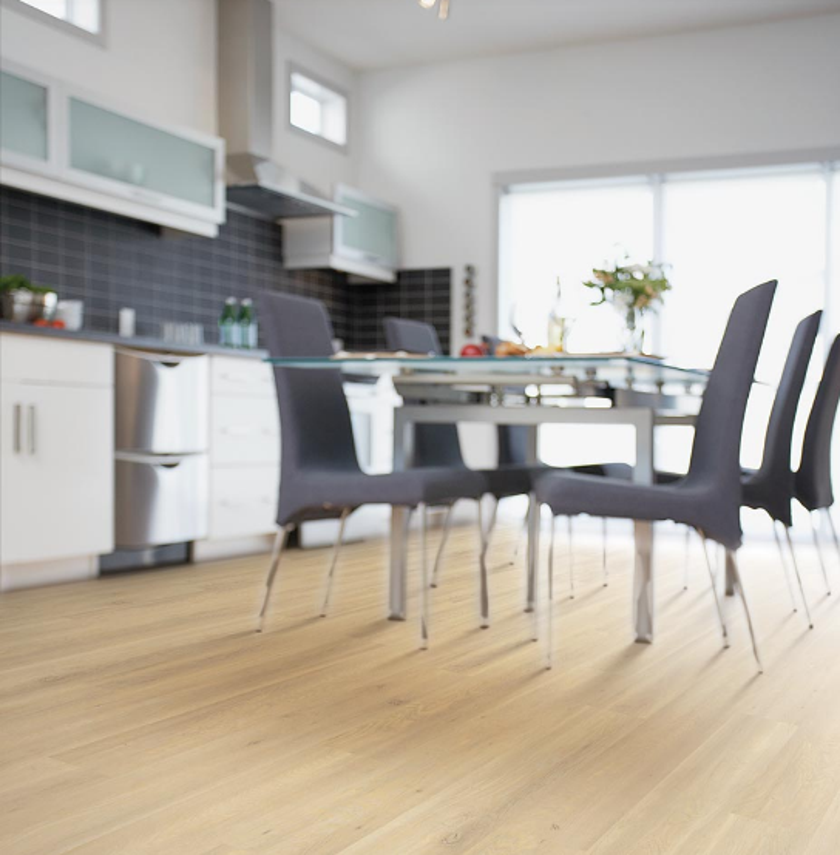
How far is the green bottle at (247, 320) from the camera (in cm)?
564.1
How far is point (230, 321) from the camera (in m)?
5.50
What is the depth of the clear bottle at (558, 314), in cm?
331.2
